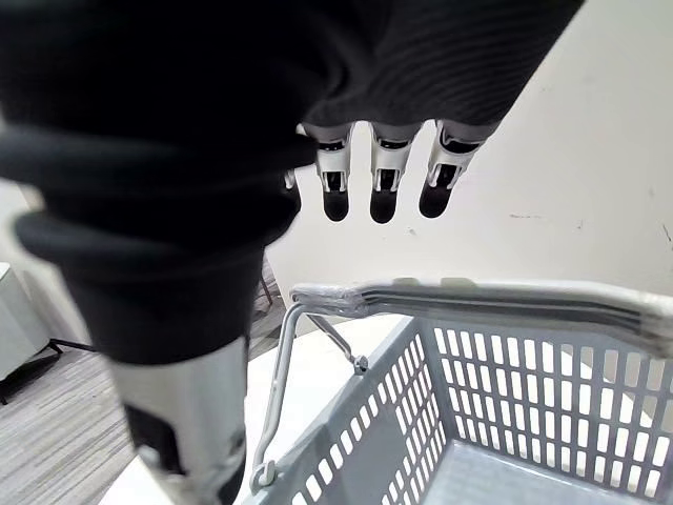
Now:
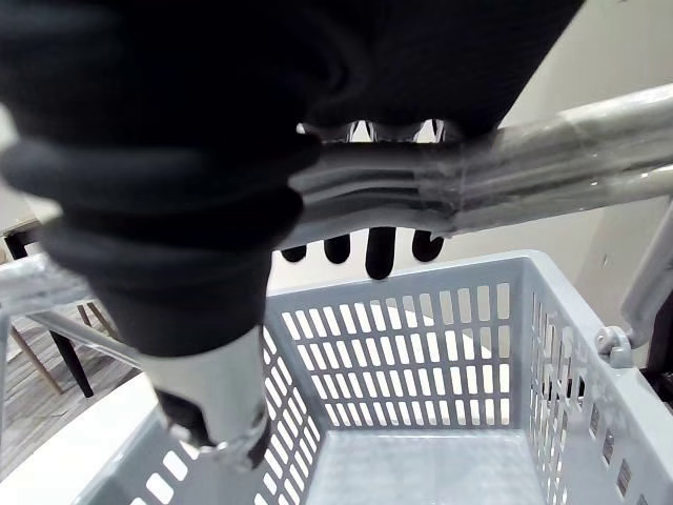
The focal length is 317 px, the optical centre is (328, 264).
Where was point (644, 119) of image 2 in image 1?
out of view
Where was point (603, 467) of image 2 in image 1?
out of view
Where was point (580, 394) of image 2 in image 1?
out of view
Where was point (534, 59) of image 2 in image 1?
on the gripper
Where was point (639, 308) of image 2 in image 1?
out of view
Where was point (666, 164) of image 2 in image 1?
out of view
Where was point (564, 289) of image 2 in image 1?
out of view
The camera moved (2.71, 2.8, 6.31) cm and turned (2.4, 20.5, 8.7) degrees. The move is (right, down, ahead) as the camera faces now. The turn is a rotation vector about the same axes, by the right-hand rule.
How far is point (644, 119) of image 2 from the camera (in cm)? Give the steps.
Same point in image 1: out of view, so can't triangulate
Depth ~ 6.7 cm
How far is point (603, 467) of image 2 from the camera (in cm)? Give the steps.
Same point in image 1: out of view, so can't triangulate
Depth ~ 12.3 cm
